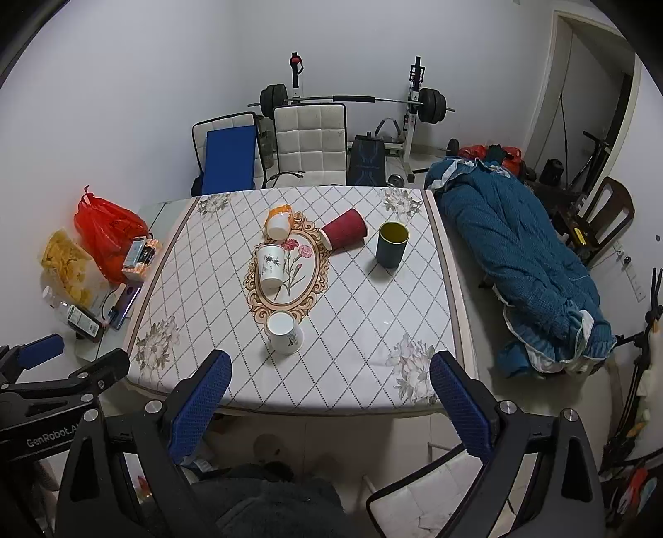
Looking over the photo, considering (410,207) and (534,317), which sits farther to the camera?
(534,317)

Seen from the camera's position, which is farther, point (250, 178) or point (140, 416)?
point (250, 178)

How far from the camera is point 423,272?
65.9 centimetres

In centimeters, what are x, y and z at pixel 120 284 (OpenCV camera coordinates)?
(-71.5, 1.1, 66.2)

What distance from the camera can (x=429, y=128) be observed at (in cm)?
218.0

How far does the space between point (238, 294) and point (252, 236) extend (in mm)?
206

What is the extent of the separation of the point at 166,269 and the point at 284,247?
394 millimetres

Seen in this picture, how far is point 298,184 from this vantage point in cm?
139.9

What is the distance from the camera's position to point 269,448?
98.7cm

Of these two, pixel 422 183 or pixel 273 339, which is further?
pixel 422 183

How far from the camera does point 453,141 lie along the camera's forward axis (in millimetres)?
2188

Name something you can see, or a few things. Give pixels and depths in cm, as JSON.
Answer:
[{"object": "red cup", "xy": [345, 229], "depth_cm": 65.9}, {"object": "blue quilt", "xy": [518, 257], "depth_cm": 108.4}, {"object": "white printed cup", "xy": [269, 266], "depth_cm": 60.6}, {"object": "dark teal cup", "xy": [392, 244], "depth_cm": 58.0}, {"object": "orange-and-white cup", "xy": [279, 222], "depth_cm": 68.7}]

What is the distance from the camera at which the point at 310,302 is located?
0.619m

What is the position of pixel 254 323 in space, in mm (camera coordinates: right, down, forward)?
(-179, 101, 590)

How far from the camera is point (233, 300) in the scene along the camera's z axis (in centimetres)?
62.7

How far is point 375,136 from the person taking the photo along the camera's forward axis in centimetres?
227.5

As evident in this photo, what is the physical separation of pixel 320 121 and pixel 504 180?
4.547 feet

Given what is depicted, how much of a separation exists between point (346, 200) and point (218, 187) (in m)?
0.845
